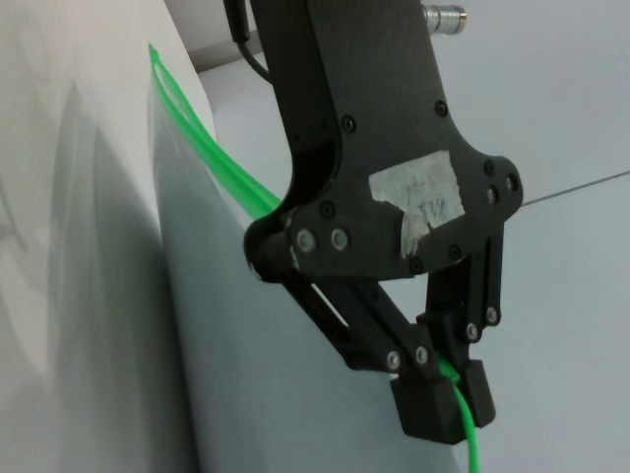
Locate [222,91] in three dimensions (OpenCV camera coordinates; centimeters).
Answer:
(-12.6, -18.8, 76.5)

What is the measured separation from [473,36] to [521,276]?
1.067ft

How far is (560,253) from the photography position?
1.627 ft

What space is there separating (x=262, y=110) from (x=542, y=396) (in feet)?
1.50

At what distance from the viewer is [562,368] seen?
0.44 meters

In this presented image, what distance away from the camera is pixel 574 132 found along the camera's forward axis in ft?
1.86

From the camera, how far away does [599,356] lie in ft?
1.45

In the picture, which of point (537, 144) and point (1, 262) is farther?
point (537, 144)

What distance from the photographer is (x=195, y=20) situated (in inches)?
28.35

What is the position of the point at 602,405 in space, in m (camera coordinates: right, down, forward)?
(0.197, 0.117, 0.421)

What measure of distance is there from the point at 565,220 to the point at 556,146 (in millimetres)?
89

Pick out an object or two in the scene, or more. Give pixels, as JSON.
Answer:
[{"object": "zipper", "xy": [213, 148]}]

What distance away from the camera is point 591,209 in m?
0.51

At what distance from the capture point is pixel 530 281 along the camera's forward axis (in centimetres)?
48.7

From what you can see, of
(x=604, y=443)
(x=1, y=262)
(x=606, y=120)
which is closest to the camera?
(x=1, y=262)

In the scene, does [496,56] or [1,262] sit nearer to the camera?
[1,262]

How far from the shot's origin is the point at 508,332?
466mm

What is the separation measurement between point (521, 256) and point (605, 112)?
18.3 cm
